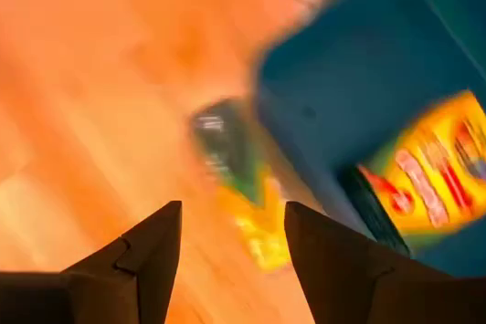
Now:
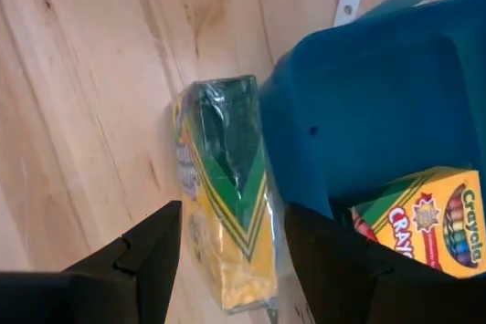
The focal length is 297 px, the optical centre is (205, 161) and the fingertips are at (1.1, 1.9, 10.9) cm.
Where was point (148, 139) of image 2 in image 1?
[177, 166]
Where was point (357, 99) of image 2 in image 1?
[339, 74]
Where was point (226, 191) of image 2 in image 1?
[240, 183]
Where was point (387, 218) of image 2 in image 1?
[396, 164]
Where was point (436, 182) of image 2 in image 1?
[432, 121]
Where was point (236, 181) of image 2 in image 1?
[245, 174]
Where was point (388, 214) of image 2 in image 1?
[395, 160]
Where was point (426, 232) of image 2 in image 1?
[440, 168]
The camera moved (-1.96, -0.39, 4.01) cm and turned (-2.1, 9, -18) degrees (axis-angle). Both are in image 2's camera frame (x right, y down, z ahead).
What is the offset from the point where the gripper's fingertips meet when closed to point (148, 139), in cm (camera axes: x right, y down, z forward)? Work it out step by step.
In image 1: (177, 166)
Lens distortion: small, but the point shifts too little to triangulate reliably
Depth ≈ 18.7 cm
Right of the camera = (x − centre x) × depth / focal length = (148 − 205) × 18.7 / 297 = -3.6 cm
Down from the camera = (y − centre y) × depth / focal length = (139 − 161) × 18.7 / 297 = -1.4 cm
Offset = (right, down, depth) − fingertips = (-3.6, -1.4, 18.7) − (1.1, 1.9, 10.9) = (-4.7, -3.3, 7.8) cm
Would the fingertips close on that exact spot? no
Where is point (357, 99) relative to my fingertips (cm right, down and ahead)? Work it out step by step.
In image 1: (339, 74)
Lens distortion: small
With the camera's turn undone = (339, 74) rotated by (2.1, -9, 18) degrees = (308, 104)
Shift in x = 308 − 357 = -49 px
Pixels from centre = 308 − 205 = 103 px
Depth = (focal length × move right − pixels from centre × move ahead) / shift = (297 × (-1.96) − 103 × 4.01) / (-49) = (-582.12 − 413.03) / (-49) = -995.15 / (-49) = 20.3 cm
Right of the camera = (x − centre x) × depth / focal length = (357 − 205) × 20.3 / 297 = 10.4 cm
Down from the camera = (y − centre y) × depth / focal length = (99 − 161) × 20.3 / 297 = -4.2 cm
Offset = (right, down, depth) − fingertips = (10.4, -4.2, 20.3) − (1.1, 1.9, 10.9) = (9.3, -6.1, 9.4) cm
Would the fingertips close on that exact spot? no
